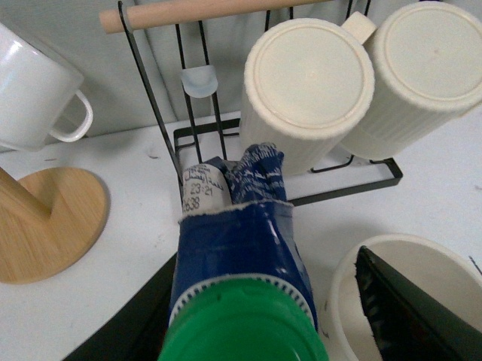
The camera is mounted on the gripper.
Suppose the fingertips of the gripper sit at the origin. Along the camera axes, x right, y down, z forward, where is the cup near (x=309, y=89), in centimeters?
2.9, -7.4, 6.4
